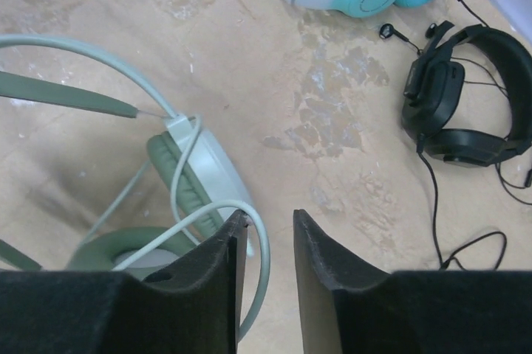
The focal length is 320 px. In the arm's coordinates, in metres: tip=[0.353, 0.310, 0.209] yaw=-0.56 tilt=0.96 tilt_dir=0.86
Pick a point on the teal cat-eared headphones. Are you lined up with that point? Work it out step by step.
Teal cat-eared headphones: at (190, 162)
Spot straight below the gripper: (234, 205)
Error right in the picture ~ -0.041 m
Error up in the picture ~ 0.033 m
Picture right, in the arm's axes = (cos(yaw), sin(yaw)) = (cos(-0.56), sin(-0.56)) = (0.847, -0.531)
Picture up, in the arm's axes = (-sin(yaw), cos(yaw)) = (0.531, 0.847)
Move = error right * picture right + error up * picture up = -0.041 * (0.847, -0.531) + 0.033 * (0.531, 0.847) = (-0.017, 0.050) m
Target = tip + move = (0.353, 0.310) + (-0.017, 0.050) = (0.336, 0.360) m
Distance to move = sqrt((-0.017)**2 + 0.050**2) = 0.053 m
Lined up (within 0.02 m)? 0.053 >= 0.02, so no
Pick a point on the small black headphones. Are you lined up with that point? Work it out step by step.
Small black headphones: at (468, 147)
Spot straight below the gripper: (234, 205)
Error right in the picture ~ 0.233 m
Error up in the picture ~ 0.059 m
Picture right, in the arm's axes = (cos(yaw), sin(yaw)) = (cos(-0.56), sin(-0.56)) = (0.847, -0.531)
Picture up, in the arm's axes = (-sin(yaw), cos(yaw)) = (0.531, 0.847)
Move = error right * picture right + error up * picture up = 0.233 * (0.847, -0.531) + 0.059 * (0.531, 0.847) = (0.229, -0.074) m
Target = tip + move = (0.353, 0.310) + (0.229, -0.074) = (0.582, 0.236) m
Distance to move = sqrt(0.229**2 + (-0.074)**2) = 0.241 m
Lined up (within 0.02 m)? 0.241 >= 0.02, so no
